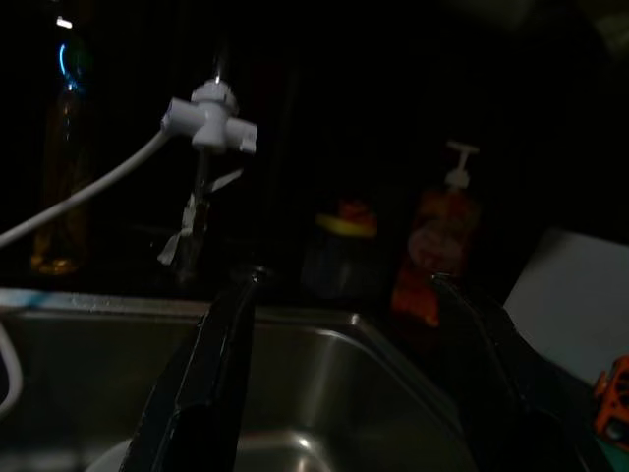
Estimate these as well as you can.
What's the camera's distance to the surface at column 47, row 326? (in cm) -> 42.7cm from the camera.
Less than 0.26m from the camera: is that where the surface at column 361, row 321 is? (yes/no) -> no
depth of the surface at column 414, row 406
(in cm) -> The camera is 43.9cm from the surface at column 414, row 406.
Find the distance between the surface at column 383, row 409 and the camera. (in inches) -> 18.7in from the camera.
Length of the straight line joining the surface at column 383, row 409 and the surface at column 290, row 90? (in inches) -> Around 17.5in.
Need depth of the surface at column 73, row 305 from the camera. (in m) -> About 0.444m from the camera.
